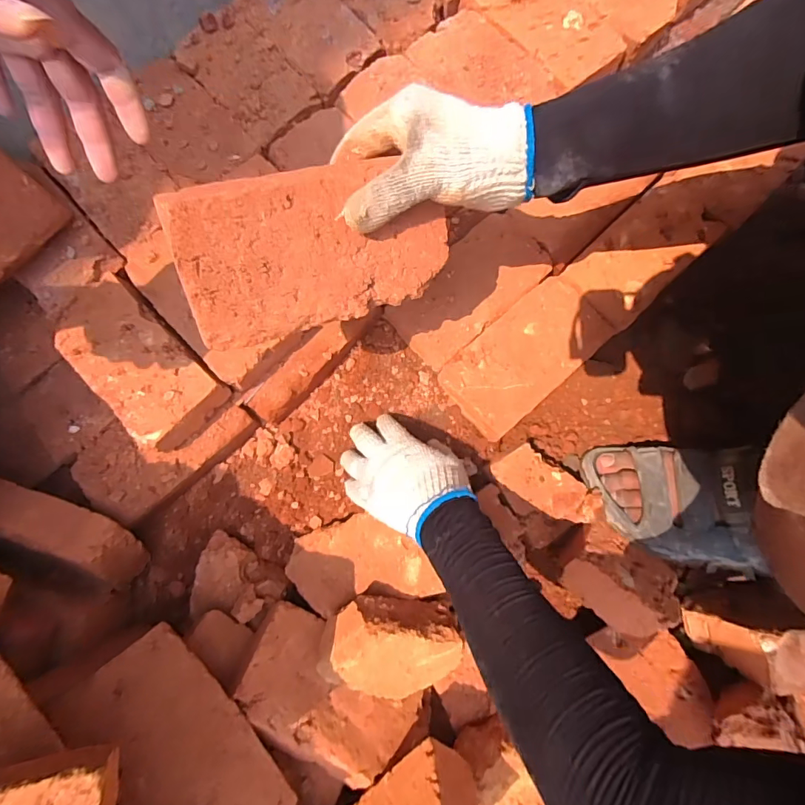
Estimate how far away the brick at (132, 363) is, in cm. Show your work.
Endpoints: (72, 303), (199, 434)
Physical span ≈ 21.3 cm
Apparent span = √((199 - 72)² + (434 - 303)²) = 182 px
Focal length ≈ 460 px
Distance from the camera = focal length × physical span / apparent span = 460 × 21.3 / 182 = 53.8 cm
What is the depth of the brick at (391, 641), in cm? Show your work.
Endpoints: (320, 647), (465, 647)
Physical span ≈ 14.0 cm
Apparent span = 465 - 320 = 145 px
Distance from the camera = focal length × physical span / apparent span = 460 × 14.0 / 145 = 44.4 cm
